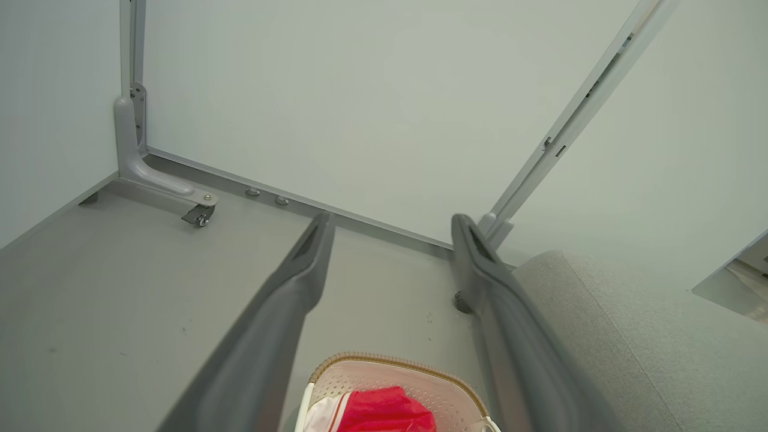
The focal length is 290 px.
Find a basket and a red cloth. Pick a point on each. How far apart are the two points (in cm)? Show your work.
Basket: pixel (356, 371), depth ≈ 46.4 cm
Red cloth: pixel (382, 411), depth ≈ 46.4 cm
Offset across the image ≈ 7.9 cm
Depth offset = 46.4 − 46.4 = 0.0 cm
Total distance = √(offset across the image² + depth offset²) = √(7.9² + 0.0²) = 7.9 cm
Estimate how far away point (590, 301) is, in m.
0.531
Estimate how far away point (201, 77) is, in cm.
64.4
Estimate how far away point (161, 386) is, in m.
0.439
